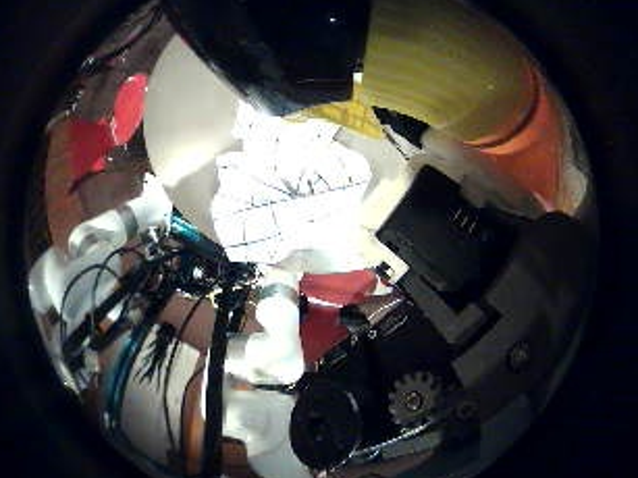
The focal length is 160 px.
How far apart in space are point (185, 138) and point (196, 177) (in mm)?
95

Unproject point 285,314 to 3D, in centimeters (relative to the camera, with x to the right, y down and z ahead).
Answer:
(-6.9, 16.1, 31.3)

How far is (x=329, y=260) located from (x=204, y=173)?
0.35 metres

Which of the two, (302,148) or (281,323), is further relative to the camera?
(281,323)

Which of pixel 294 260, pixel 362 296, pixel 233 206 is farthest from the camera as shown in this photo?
pixel 362 296

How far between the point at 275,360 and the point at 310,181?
12.37 inches

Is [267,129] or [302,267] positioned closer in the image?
[267,129]

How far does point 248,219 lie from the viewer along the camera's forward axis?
0.758 feet

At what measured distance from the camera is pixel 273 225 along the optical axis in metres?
0.24

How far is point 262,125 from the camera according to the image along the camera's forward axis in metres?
0.20

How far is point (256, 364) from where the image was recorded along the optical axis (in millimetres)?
225

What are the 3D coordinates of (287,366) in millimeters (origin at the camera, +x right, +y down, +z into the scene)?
(-54, 231, 234)

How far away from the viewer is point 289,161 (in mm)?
228

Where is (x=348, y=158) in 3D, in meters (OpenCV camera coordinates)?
(0.050, -0.135, 0.250)

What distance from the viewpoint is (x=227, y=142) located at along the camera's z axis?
0.829 feet

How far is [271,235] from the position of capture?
0.24m

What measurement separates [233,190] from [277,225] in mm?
108

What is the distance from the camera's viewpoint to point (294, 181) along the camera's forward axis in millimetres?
242

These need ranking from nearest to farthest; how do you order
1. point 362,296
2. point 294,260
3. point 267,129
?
point 267,129 < point 294,260 < point 362,296

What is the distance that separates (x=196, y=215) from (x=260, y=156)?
0.739ft

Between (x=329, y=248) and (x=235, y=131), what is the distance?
315 millimetres

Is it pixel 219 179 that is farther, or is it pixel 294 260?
pixel 294 260

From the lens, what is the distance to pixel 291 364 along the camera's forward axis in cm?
24.0
